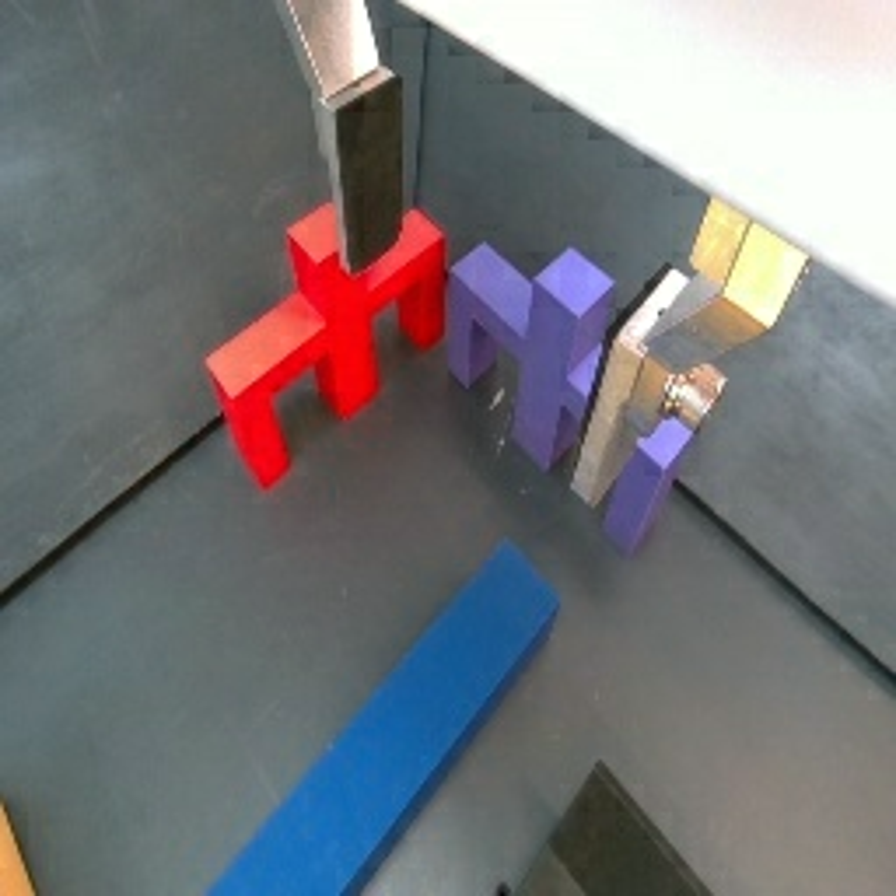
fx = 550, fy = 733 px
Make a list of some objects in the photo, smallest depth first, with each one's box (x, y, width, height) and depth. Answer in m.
1. blue rectangular block: [210, 542, 350, 354]; 0.230 m
2. purple block: [448, 245, 164, 224]; 0.283 m
3. purple block: [606, 420, 87, 136]; 0.288 m
4. red block: [206, 203, 238, 283]; 0.317 m

